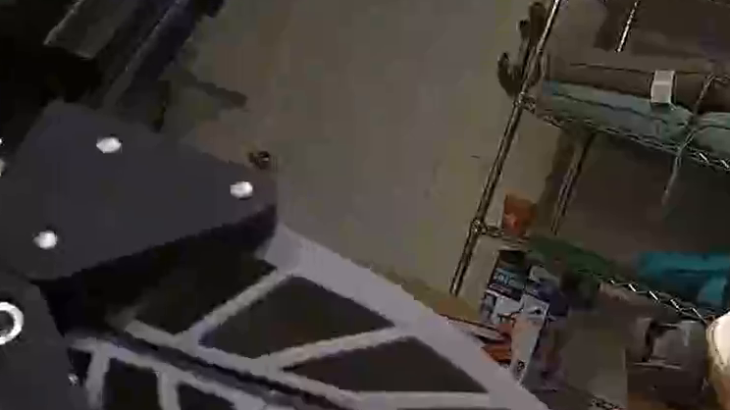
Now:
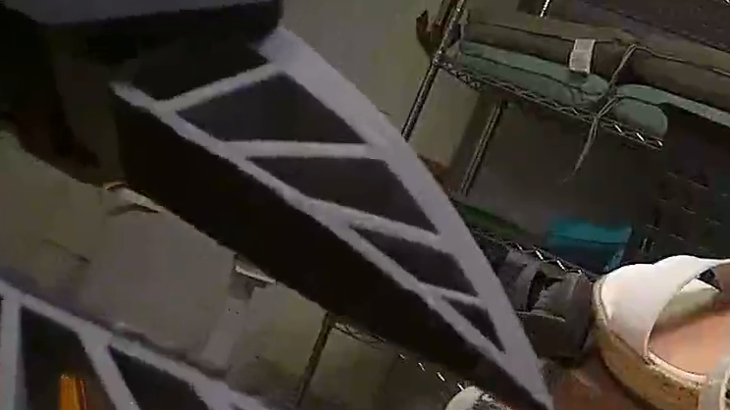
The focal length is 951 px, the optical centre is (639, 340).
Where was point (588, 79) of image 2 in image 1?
[670, 110]
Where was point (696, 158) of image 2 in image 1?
out of view
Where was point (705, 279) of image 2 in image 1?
out of view
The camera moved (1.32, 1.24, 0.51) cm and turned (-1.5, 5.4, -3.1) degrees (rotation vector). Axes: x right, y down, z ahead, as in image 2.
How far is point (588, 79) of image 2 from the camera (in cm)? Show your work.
Match in image 1: (670, 110)
Lens distortion: small
With the camera's turn undone = (670, 110) rotated by (1.5, -5.4, 3.1) degrees = (593, 83)
Disparity in x = 593 - 588 = 5 px, too small to triangulate
Depth ≈ 242.0 cm
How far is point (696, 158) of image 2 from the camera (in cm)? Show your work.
Match in image 1: out of view, so can't triangulate
Depth ≈ 81.4 cm
